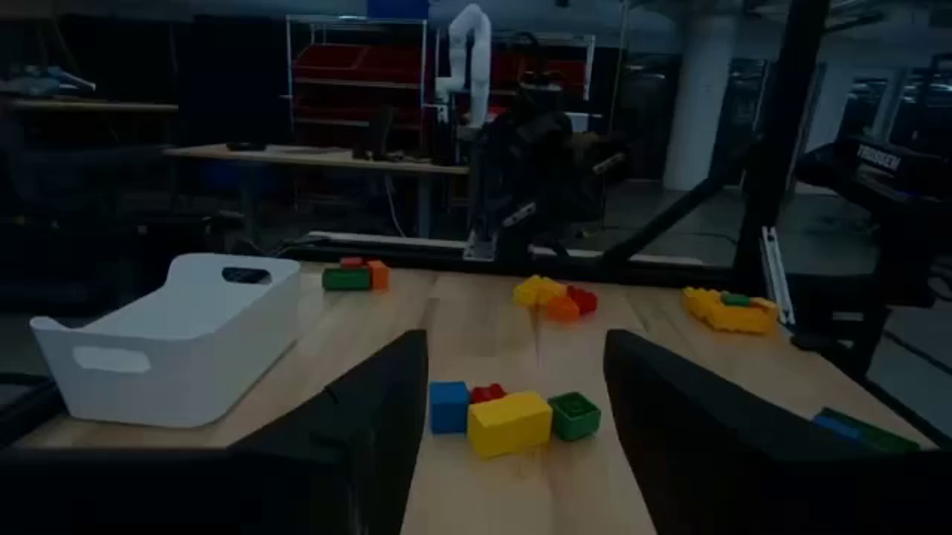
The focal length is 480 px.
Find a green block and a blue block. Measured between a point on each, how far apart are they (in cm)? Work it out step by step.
Green block: at (576, 415), depth: about 38.1 cm
Blue block: at (448, 393), depth: about 39.0 cm
Gap in the image plane: about 10.3 cm
Depth gap = 39.0 - 38.1 = 0.9 cm
Straight-line distance = sqrt(gap in the image plane^2 + depth gap^2) = sqrt(10.3^2 + 0.9^2) = 10.3 cm
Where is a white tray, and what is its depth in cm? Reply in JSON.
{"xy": [159, 364], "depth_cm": 34.8}
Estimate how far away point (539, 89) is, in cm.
60.2
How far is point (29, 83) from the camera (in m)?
2.960
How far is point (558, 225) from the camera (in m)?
0.607
